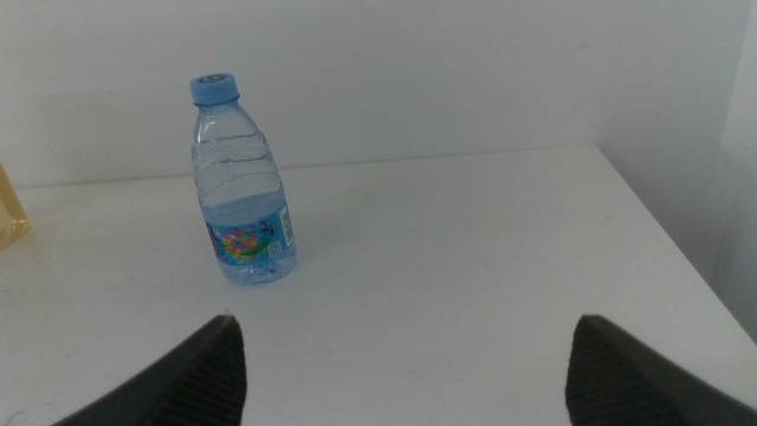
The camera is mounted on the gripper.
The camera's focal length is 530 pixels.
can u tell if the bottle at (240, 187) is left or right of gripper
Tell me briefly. Left, that's it.
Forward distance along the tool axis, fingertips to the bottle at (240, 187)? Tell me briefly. Approx. 291mm.
